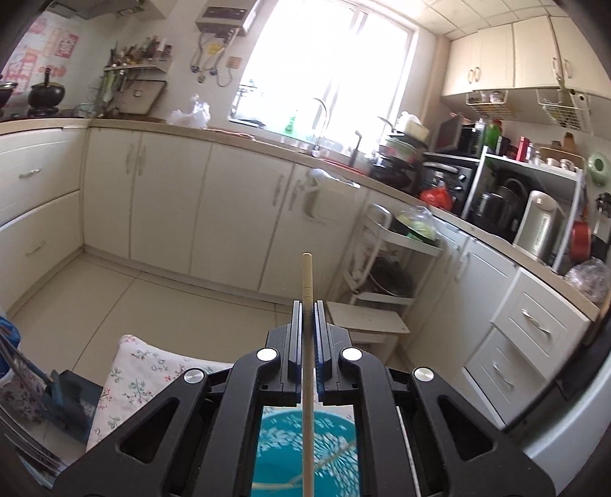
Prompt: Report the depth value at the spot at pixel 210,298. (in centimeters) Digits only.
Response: 114.1

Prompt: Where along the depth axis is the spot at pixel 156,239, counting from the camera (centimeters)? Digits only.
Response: 101.4

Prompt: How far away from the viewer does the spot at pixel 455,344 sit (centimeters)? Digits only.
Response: 78.5

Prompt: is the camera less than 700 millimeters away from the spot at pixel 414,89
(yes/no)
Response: No.

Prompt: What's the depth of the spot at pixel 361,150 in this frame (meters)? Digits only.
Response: 1.526

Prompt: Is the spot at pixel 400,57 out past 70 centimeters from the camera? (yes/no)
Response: Yes.

